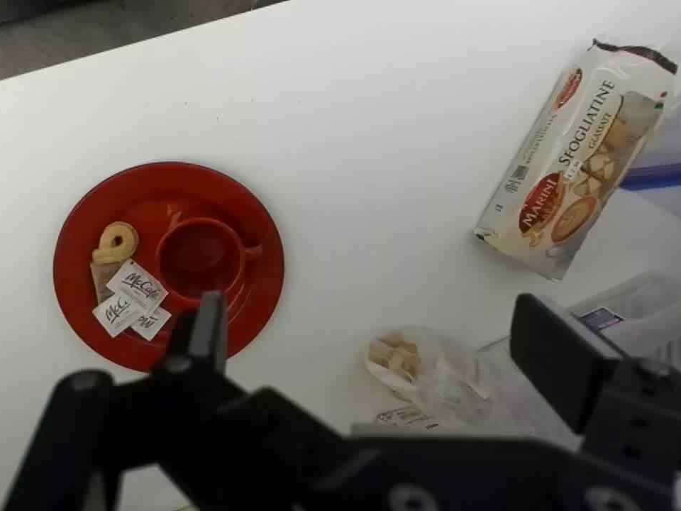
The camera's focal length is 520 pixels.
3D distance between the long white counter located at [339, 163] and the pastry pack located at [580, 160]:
27 centimeters
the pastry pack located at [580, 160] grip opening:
12 centimeters
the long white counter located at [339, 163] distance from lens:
61 centimeters
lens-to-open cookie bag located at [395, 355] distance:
67 centimeters
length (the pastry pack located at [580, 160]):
27 centimeters
